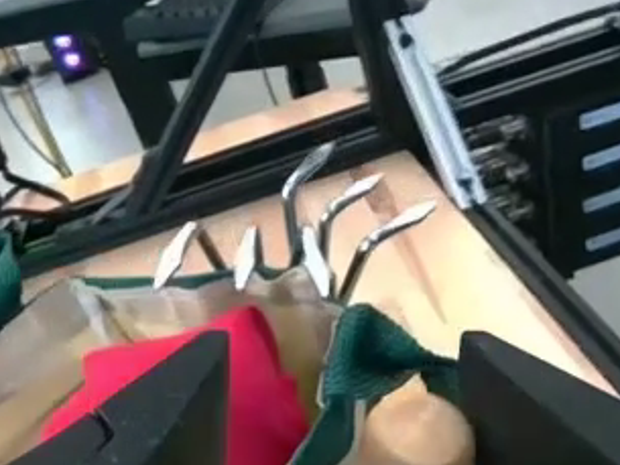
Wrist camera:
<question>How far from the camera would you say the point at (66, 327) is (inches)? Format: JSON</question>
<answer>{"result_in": 8.6}</answer>
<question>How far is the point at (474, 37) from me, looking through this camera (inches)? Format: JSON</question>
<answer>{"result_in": 113.8}</answer>
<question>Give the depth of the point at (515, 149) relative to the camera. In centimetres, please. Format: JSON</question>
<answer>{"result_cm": 57.4}</answer>
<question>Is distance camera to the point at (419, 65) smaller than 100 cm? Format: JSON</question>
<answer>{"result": true}</answer>
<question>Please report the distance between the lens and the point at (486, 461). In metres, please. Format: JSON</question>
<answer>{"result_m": 0.094}</answer>
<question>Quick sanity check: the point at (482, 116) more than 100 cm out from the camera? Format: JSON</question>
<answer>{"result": false}</answer>
